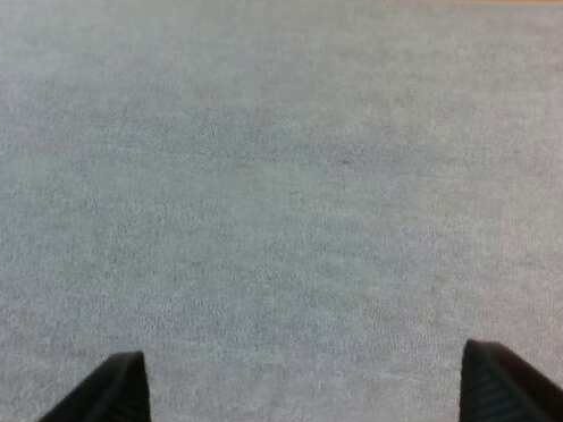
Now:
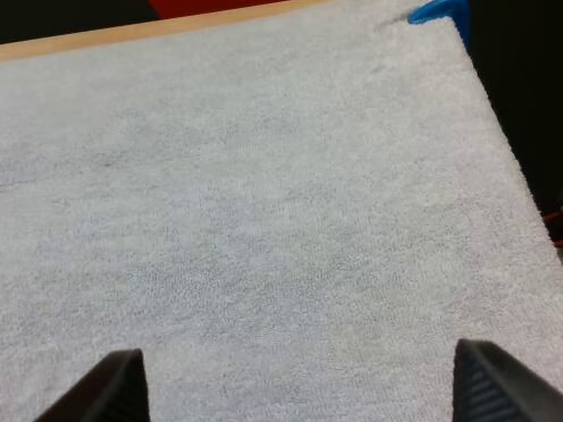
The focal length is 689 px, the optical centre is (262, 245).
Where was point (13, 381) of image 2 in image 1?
[244, 385]
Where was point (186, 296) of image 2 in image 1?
[406, 347]
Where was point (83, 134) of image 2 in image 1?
[325, 115]
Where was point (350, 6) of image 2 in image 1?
out of view
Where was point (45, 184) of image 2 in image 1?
[284, 168]
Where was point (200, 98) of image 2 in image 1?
[450, 100]
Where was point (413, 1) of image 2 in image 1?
out of view
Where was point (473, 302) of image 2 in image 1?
out of view
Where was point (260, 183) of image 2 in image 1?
[497, 233]
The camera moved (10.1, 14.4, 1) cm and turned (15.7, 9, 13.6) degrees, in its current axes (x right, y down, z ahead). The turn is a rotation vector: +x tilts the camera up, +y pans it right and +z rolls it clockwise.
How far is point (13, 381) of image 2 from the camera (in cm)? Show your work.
Match in image 1: (244, 385)
Lens distortion: small
With the camera's turn undone = (244, 385) rotated by (-15.7, -9, -13.6) degrees = (189, 615)
Shift in y = 615 - 381 = 234 px
Pixels from centre = 615 - 245 = 370 px
Depth = (focal length * move down - pixels from centre * move ahead) / shift = (689 * 14.4 - 370 * 1) / 234 = (9921.6 - 370) / 234 = 9551.6 / 234 = 40.8 cm
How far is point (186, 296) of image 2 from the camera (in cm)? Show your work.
Match in image 1: (406, 347)
Lens distortion: small
With the camera's turn undone = (406, 347) rotated by (-15.7, -9, -13.6) degrees = (347, 520)
Shift in y = 520 - 296 = 224 px
Pixels from centre = 520 - 245 = 275 px
Depth = (focal length * move down - pixels from centre * move ahead) / shift = (689 * 14.4 - 275 * 1) / 224 = (9921.6 - 275) / 224 = 9646.6 / 224 = 43.1 cm
